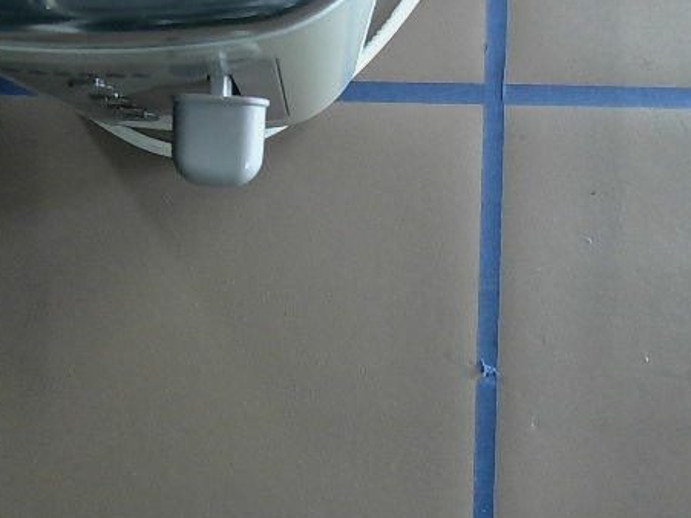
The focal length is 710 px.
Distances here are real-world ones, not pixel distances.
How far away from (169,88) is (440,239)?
0.556 feet

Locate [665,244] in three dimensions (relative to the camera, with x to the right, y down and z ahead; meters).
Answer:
(0.155, -0.007, 0.355)

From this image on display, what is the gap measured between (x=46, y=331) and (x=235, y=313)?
0.303 ft

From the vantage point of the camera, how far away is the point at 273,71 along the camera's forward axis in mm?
209

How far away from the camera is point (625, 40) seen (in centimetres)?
35.0

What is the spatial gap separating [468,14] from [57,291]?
240 mm

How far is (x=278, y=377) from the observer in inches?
13.68

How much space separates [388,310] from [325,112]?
10.1 centimetres

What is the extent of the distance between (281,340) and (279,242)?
0.157ft

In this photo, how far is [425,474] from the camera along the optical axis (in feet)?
1.16

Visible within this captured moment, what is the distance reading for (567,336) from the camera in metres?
0.35

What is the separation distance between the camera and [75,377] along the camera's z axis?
34.3 cm

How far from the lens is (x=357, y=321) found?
0.35 metres

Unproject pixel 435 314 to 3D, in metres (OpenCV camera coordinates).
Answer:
(0.044, 0.027, 0.350)

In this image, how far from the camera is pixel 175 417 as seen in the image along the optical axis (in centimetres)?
34.6

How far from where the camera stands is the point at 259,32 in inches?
6.70

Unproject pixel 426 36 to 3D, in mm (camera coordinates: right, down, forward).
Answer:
(39, -108, 345)

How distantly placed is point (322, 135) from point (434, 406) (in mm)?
143
